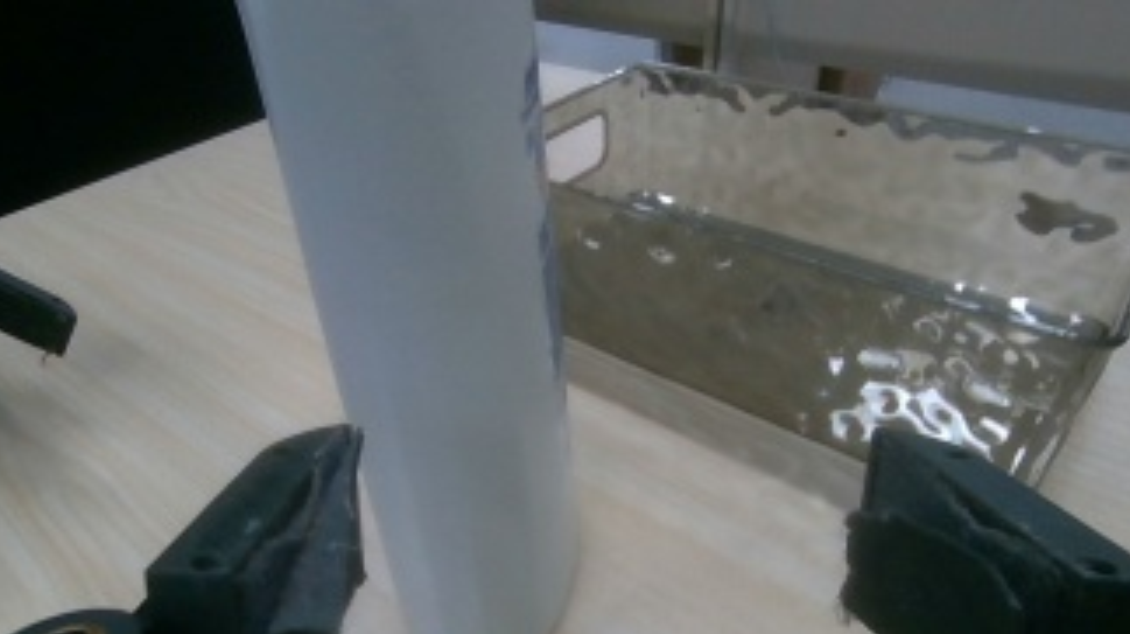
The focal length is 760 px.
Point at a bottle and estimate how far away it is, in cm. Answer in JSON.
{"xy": [397, 78], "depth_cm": 13.1}
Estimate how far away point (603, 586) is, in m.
0.251
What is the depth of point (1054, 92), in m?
1.336
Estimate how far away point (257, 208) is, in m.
0.485
